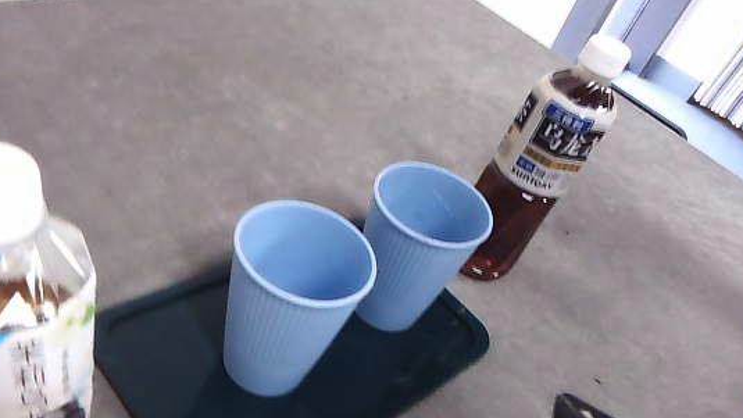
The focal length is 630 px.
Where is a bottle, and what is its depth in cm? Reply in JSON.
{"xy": [568, 110], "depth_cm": 44.5}
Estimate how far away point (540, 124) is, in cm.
45.9
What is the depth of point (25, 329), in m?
0.208
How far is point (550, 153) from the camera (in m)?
0.466
